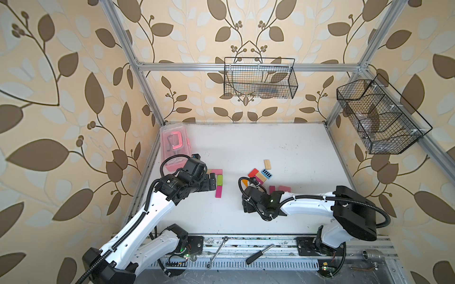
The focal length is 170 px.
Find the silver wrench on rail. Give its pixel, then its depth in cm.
(226, 239), 77.3 cm
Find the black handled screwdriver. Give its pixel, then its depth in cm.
(260, 253), 72.6 cm
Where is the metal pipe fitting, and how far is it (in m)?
(374, 255), 0.694 m
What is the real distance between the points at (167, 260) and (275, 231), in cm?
48.6
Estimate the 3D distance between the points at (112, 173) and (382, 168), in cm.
122.6
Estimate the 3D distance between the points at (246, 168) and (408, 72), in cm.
81.8
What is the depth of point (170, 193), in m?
0.487
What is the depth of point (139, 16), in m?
0.777
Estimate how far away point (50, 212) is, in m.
0.526
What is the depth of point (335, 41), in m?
0.848
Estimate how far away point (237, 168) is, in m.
1.004
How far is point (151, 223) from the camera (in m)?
0.445
